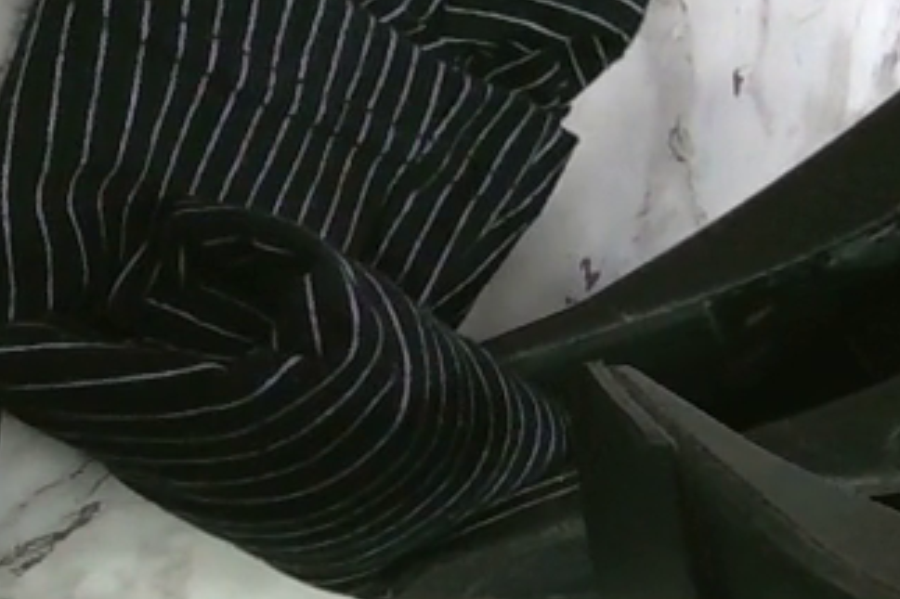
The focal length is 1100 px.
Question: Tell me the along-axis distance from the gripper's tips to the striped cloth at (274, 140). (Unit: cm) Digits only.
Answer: 4.6

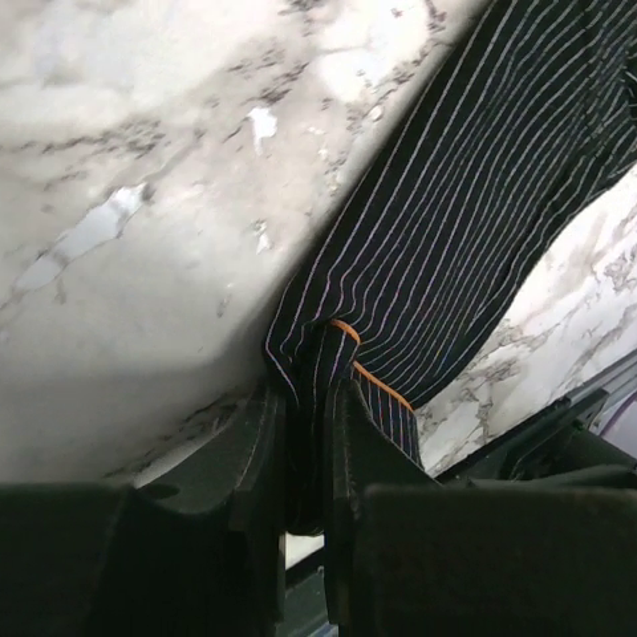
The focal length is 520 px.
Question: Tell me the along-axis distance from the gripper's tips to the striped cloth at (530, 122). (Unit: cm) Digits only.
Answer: 8.2

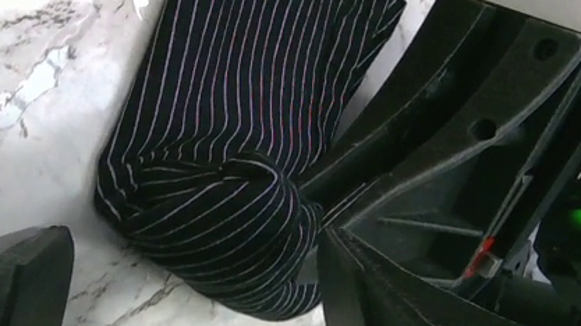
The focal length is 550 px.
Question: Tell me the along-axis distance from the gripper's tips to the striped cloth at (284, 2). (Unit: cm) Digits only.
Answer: 9.7

